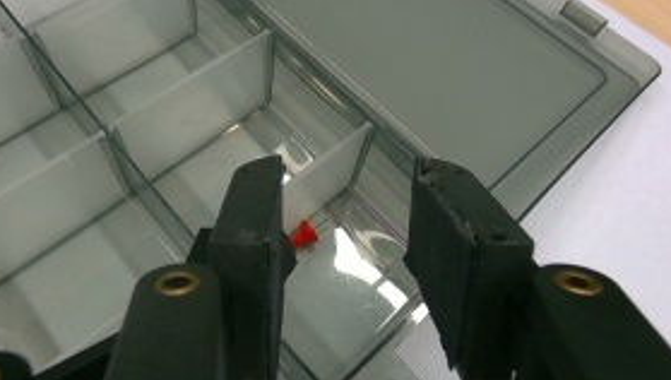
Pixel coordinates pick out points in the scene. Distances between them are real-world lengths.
**Work out how far point (489, 70) is from point (58, 138). Roughly is fine. Answer in a sentence.**
The direct distance between point (489, 70) and point (58, 138) works out to 18cm.

**How far is the organizer box at (37, 135) from where the picture was taken? Roughly is fine. Answer in a sentence.**
The distance between the lens and the organizer box at (37, 135) is 19cm.

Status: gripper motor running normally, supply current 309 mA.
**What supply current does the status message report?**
The reported supply current is 309 mA.

**Taking depth into account, what's the distance between the organizer box at (37, 135) and point (193, 42)? Roughly is fine. Answer in a sentence.**
A string stretched from the organizer box at (37, 135) to point (193, 42) would measure 7cm.

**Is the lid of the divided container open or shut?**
The lid is open.

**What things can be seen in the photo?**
Clear plastic organizer box, red push pin, black gripper fingers, white surface

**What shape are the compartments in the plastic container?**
The compartments are rectangular.

